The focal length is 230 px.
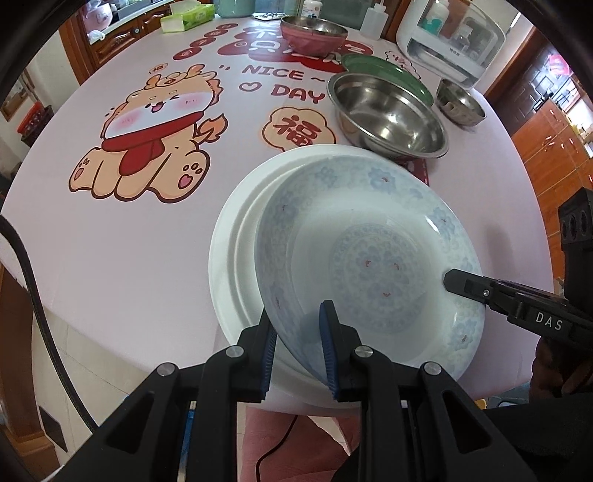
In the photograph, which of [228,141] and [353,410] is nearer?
[353,410]

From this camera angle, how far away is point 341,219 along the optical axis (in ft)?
0.540

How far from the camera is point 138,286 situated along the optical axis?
0.157 metres

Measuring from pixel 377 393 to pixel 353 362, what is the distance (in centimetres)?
1.8

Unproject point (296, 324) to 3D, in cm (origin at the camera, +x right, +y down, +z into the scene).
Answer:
(0.1, 4.1, 12.4)

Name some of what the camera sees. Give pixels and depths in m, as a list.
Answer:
- wide stainless steel bowl (389, 115): 0.249 m
- pale pink tablecloth (122, 252): 0.163 m
- blue-patterned shallow porcelain bowl (371, 237): 0.165 m
- plain white plate (230, 252): 0.160 m

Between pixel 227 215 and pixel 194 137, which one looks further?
pixel 194 137

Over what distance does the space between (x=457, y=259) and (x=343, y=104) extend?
0.208 metres

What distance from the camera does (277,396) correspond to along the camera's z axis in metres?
0.148

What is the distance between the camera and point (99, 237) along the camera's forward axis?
0.162 metres

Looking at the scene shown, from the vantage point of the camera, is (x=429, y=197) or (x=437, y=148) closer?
(x=429, y=197)

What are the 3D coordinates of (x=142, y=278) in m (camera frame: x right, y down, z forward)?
(-0.129, 0.022, 0.160)

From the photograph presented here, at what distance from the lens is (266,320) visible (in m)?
0.100

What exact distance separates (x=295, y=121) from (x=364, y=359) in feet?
0.821

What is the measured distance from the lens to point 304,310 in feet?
0.444

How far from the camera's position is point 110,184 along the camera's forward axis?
180 millimetres

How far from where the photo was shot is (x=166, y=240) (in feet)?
0.566

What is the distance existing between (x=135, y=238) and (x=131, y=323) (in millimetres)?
75
